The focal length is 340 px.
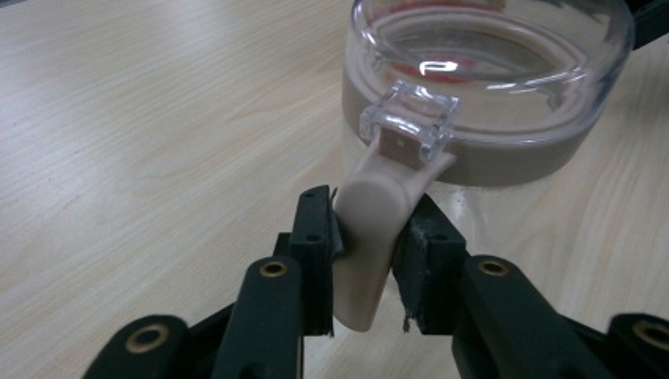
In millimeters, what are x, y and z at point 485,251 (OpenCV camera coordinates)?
(75, 31, 171)

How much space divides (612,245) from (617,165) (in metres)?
0.066

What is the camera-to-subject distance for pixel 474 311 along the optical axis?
6.3 cm

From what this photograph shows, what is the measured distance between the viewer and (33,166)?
208 mm

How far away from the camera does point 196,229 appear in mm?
179

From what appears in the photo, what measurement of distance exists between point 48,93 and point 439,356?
1.036 feet

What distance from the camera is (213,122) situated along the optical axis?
0.772ft

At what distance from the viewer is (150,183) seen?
19.9 centimetres

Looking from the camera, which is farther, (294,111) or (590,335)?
(294,111)

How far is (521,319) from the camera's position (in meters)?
0.056

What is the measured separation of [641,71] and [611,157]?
123 millimetres

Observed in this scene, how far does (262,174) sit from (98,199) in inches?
3.63

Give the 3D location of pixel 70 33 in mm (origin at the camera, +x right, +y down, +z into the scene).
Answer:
(-245, -144, 315)

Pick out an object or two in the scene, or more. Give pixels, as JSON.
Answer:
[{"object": "clear hinged lid", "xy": [491, 95]}]

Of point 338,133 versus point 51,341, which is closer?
point 51,341

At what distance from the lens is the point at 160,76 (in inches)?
10.66

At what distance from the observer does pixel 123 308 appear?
6.02 inches

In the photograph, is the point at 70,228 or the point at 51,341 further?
the point at 70,228
